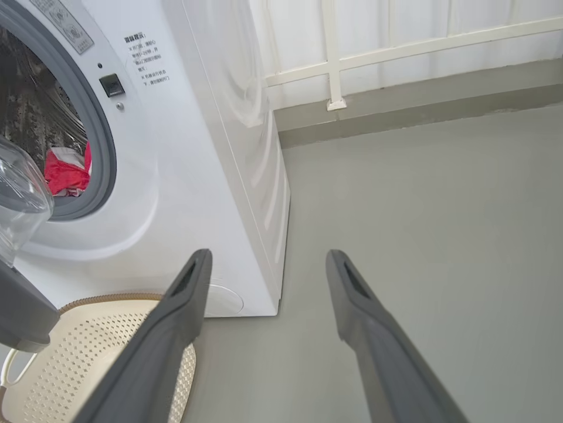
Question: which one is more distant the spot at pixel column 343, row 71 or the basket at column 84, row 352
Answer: spot at pixel column 343, row 71

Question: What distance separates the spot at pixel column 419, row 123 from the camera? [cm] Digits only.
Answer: 101.9

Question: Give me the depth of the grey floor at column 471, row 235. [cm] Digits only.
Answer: 63.1

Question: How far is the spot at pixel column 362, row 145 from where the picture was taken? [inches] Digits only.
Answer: 39.6

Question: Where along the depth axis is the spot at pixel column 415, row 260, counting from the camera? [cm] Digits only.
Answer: 61.3

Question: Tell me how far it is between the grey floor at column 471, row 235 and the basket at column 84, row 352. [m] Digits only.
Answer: 0.835

